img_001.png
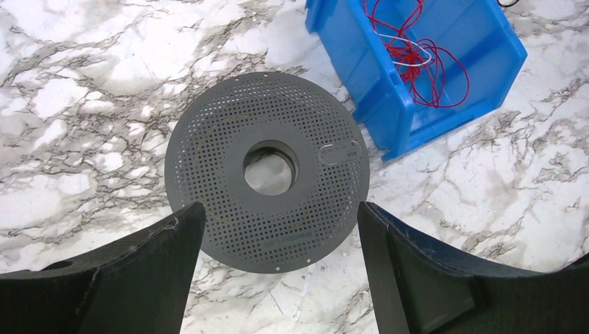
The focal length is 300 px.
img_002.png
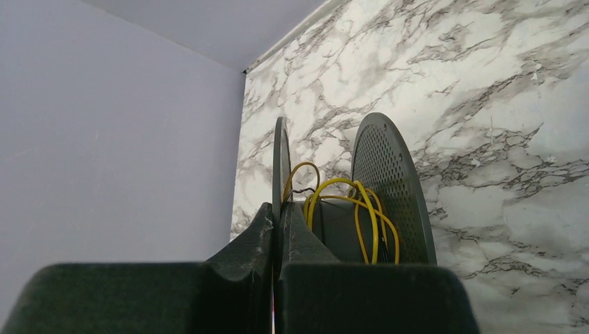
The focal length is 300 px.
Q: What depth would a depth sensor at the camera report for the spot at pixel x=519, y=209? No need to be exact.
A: 25 centimeters.
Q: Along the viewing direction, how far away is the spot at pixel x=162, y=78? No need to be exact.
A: 62 centimeters.
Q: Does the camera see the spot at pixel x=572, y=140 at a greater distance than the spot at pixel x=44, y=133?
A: No.
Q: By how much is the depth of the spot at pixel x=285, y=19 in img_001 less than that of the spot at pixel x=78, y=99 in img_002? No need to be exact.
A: 12 centimeters.
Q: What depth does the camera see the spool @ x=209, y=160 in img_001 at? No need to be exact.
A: 29 centimeters.
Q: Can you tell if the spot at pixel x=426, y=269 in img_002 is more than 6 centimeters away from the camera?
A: No.
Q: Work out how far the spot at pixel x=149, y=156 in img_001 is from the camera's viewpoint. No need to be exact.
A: 34 centimeters.
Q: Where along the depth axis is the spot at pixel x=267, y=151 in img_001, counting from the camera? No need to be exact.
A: 34 centimeters.
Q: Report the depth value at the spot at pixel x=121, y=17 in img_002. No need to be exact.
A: 59 centimeters.
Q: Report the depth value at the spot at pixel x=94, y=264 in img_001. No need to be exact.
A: 7 centimeters.
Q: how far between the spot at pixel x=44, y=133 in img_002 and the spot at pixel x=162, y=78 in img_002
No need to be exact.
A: 23 centimeters.
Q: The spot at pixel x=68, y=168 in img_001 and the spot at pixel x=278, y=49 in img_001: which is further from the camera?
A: The spot at pixel x=278, y=49 in img_001.
